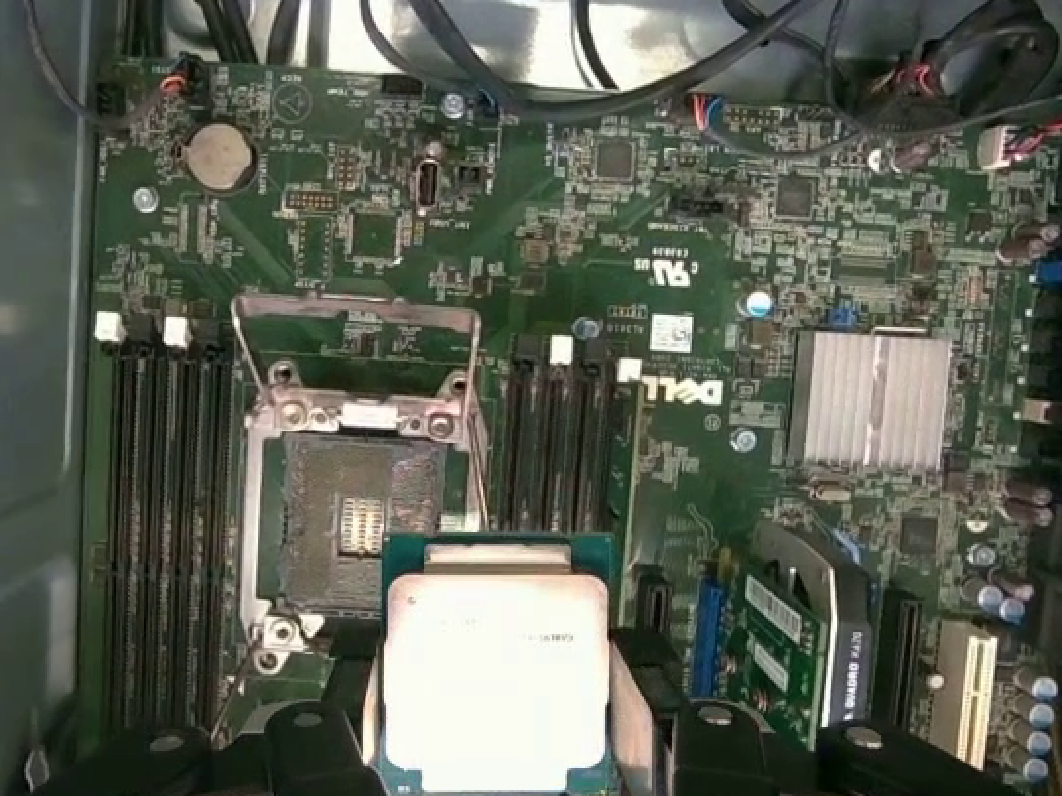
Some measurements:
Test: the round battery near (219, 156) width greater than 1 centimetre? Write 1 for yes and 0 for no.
1

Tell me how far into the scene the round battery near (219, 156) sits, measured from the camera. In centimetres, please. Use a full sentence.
The round battery near (219, 156) appears at a camera distance of 24.0 centimetres.

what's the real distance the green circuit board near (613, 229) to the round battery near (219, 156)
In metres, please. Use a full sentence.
Measured point to point, the green circuit board near (613, 229) and the round battery near (219, 156) are 0.125 metres apart.

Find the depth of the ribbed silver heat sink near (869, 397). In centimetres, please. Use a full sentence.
The ribbed silver heat sink near (869, 397) is at a depth of 24.2 centimetres.

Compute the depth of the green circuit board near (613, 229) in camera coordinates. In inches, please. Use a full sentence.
The range from the camera to the green circuit board near (613, 229) is 9.8 inches.

